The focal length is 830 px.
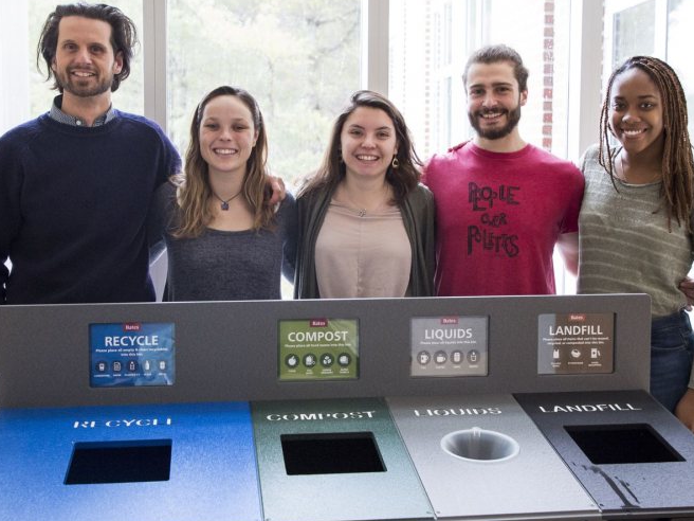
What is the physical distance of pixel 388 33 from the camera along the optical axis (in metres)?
2.83

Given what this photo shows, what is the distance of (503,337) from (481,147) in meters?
1.06

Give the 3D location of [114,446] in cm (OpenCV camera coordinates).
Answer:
(-37, 30, 135)

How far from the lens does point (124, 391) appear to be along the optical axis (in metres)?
1.47

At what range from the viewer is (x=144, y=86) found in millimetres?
2760

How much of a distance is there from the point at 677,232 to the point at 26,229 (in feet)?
5.74

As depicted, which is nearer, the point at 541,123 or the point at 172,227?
the point at 172,227

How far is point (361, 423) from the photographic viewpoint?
1429 millimetres

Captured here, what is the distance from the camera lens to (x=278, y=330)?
1487 millimetres

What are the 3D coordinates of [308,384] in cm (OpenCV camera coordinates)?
(-7, 22, 151)

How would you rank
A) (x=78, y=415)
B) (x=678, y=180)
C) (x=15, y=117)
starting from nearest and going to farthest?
(x=78, y=415) → (x=678, y=180) → (x=15, y=117)

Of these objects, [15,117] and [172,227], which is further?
[15,117]

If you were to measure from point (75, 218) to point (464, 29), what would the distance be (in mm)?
1636

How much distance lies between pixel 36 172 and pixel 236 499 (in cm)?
138

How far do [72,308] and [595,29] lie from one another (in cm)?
219

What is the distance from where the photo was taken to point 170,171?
2.42 m

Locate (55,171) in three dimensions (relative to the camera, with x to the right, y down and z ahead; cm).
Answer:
(-79, -24, 225)

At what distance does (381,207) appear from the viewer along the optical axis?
2.39 metres

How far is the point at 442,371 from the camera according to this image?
1.55 metres

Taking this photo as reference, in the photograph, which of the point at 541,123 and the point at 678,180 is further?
the point at 541,123

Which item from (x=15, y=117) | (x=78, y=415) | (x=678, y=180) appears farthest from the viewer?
(x=15, y=117)

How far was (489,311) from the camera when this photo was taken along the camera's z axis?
1.54 m

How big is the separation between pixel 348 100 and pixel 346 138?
170 mm
